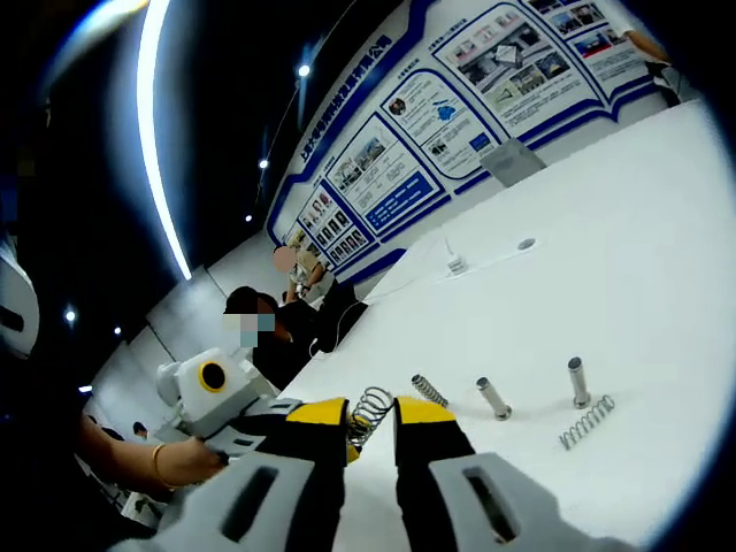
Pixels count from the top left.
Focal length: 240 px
How far does the camera sit from the point at (515, 280)?
A) 8in
B) 14in
C) 5in
B

Distance of the point at (434, 283) from the lens?
A) 24in
B) 15in
A

Is the point at (372, 328) or is the point at (445, 168) the farther one from the camera?
A) the point at (372, 328)
B) the point at (445, 168)
B

Depth reading at the point at (514, 344)?
A) 10in
B) 7in
A

Which one's nearer, the point at (428, 397) or the point at (439, 179)?
A) the point at (439, 179)
B) the point at (428, 397)
B

